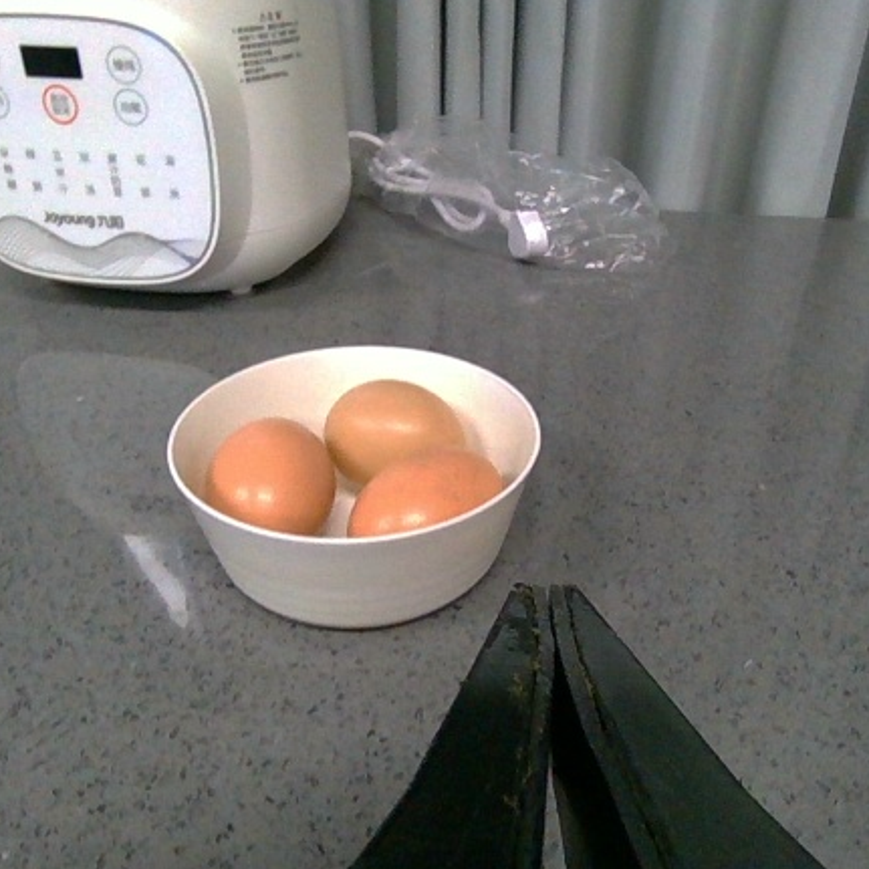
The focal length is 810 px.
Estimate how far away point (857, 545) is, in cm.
28.8
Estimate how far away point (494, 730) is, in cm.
7.3
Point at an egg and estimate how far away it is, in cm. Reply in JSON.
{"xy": [273, 468], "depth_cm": 25.0}
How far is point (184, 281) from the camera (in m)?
0.437
